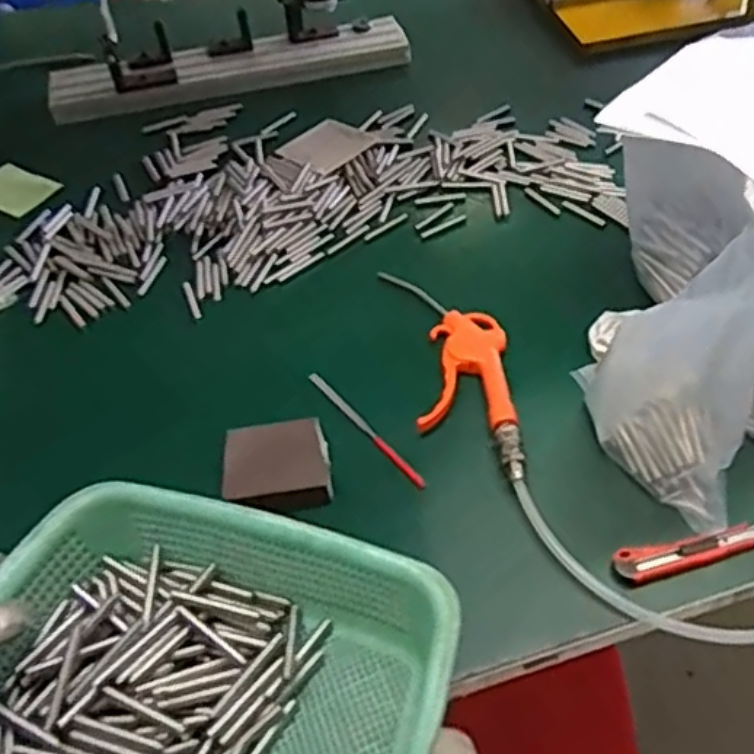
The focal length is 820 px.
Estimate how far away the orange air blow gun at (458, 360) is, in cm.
73.7
